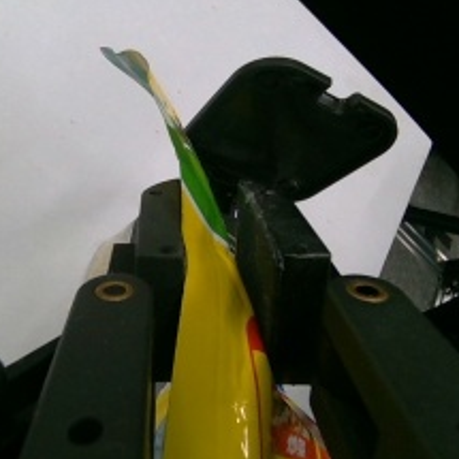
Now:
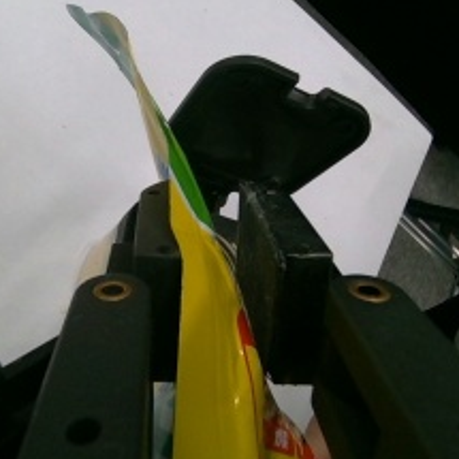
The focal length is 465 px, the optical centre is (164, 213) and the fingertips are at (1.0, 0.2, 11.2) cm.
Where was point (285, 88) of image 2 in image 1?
[316, 92]
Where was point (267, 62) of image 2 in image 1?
[300, 65]
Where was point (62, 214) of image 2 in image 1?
[69, 212]
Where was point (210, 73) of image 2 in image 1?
[240, 74]
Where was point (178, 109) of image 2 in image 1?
[202, 110]
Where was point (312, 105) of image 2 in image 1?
[341, 110]
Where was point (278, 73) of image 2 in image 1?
[310, 76]
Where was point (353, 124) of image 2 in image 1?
[380, 130]
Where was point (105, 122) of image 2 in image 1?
[113, 119]
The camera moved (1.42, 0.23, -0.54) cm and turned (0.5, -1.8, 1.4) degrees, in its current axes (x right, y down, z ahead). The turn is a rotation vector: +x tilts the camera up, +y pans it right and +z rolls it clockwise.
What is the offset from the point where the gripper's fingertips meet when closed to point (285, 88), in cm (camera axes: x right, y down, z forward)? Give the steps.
Match in image 1: (316, 92)
Lens distortion: small
Without the rotation = (316, 92) rotated by (-0.5, 1.8, -1.4) degrees = (329, 91)
Parallax in x = 329 − 285 = 44 px
Pixels from centre = 329 − 164 = 165 px
Depth = (focal length × move right − pixels from centre × move ahead) / parallax = (465 × 1.42 − 165 × (-0.54)) / 44 = (660.3 − (-89.1)) / 44 = 749.4 / 44 = 17.0 cm
Right of the camera = (x − centre x) × depth / focal length = (285 − 164) × 17.0 / 465 = 4.4 cm
Down from the camera = (y − centre y) × depth / focal length = (88 − 213) × 17.0 / 465 = -4.6 cm
Offset = (right, down, depth) − fingertips = (4.4, -4.6, 17.0) − (1.0, 0.2, 11.2) = (3.4, -4.8, 5.8) cm
Would closing now pinch that exact spot? no
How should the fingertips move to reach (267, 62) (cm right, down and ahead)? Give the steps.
Match in image 1: (300, 65)
Lens distortion: small
Without the rotation = (300, 65) rotated by (-0.5, 1.8, -1.4) degrees = (312, 65)
Parallax in x = 312 − 267 = 45 px
Pixels from centre = 312 − 164 = 148 px
Depth = (focal length × move right − pixels from centre × move ahead) / parallax = (465 × 1.42 − 148 × (-0.54)) / 45 = (660.3 − (-79.92)) / 45 = 740.22 / 45 = 16.4 cm
Right of the camera = (x − centre x) × depth / focal length = (267 − 164) × 16.4 / 465 = 3.6 cm
Down from the camera = (y − centre y) × depth / focal length = (62 − 213) × 16.4 / 465 = -5.3 cm
Offset = (right, down, depth) − fingertips = (3.6, -5.3, 16.4) − (1.0, 0.2, 11.2) = (2.6, -5.5, 5.2) cm
Would closing now pinch that exact spot? no
